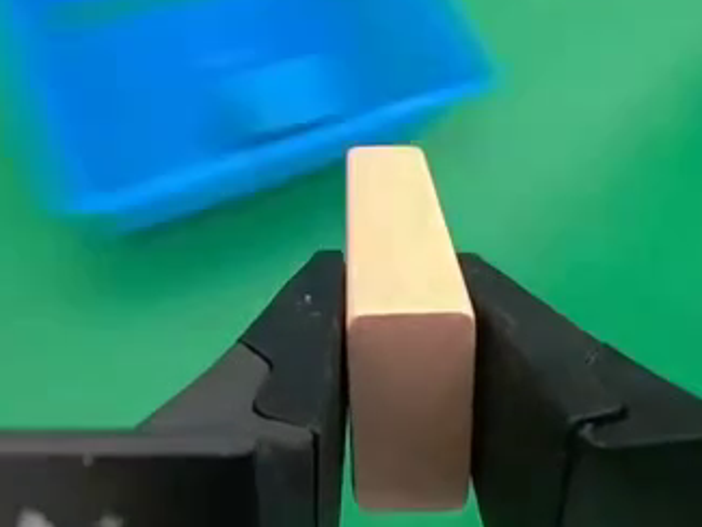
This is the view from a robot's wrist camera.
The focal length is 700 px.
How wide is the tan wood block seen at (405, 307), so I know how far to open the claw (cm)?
1.5 cm
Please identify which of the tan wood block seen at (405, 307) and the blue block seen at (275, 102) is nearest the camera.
the tan wood block
